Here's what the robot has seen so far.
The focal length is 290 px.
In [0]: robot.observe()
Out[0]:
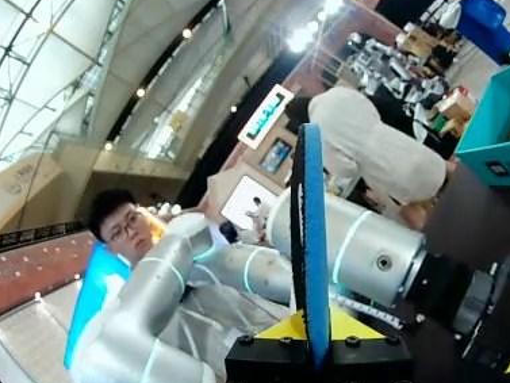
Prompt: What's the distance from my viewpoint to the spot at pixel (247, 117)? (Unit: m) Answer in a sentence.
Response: It's roughly 7.25 m from the lens.

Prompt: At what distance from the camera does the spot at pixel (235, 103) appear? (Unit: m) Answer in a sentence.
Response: I'd estimate 7.42 m.

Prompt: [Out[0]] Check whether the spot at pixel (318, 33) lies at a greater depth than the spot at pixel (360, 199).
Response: Yes

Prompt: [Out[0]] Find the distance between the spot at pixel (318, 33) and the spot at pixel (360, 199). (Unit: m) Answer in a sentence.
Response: That's roughly 4.85 m.

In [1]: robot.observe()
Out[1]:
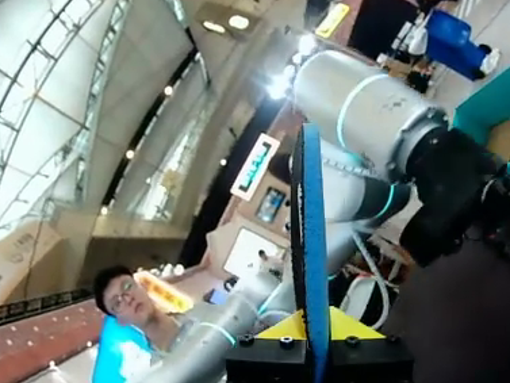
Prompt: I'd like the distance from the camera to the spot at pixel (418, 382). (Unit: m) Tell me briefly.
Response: 0.47 m, roughly.

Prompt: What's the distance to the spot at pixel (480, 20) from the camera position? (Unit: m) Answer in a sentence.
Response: The depth is 2.65 m.

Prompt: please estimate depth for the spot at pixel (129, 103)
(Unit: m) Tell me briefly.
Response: About 5.24 m.

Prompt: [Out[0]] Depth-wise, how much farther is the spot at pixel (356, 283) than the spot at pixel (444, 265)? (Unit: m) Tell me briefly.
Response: 0.05 m farther.

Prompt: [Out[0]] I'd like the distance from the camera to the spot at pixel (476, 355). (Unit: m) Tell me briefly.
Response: Roughly 0.20 m.

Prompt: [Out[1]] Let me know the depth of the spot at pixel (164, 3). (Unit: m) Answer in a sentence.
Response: The spot at pixel (164, 3) sits about 4.73 m away.

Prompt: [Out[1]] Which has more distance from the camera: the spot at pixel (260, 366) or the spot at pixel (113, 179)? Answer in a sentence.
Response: That would be the spot at pixel (113, 179).

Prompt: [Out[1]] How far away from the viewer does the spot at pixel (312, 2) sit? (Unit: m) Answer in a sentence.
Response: The camera is 5.61 m from the spot at pixel (312, 2).

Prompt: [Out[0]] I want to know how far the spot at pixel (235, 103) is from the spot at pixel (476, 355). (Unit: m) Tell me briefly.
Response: 7.69 m

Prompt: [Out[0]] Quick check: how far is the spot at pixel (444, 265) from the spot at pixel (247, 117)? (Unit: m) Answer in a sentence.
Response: I'd say 7.30 m.

